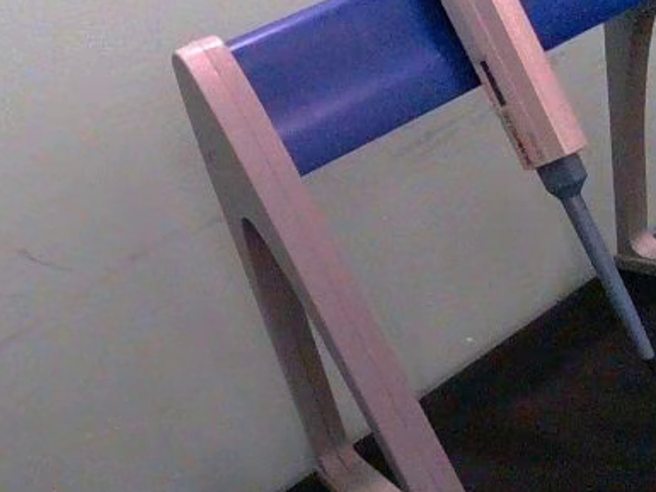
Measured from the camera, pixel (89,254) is 36.4 cm away.
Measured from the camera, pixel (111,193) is 35.9 cm away.
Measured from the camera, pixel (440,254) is 44.7 cm away.
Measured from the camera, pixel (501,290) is 46.9 cm away.
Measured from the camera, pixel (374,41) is 20.5 cm away.
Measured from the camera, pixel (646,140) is 48.5 cm away.
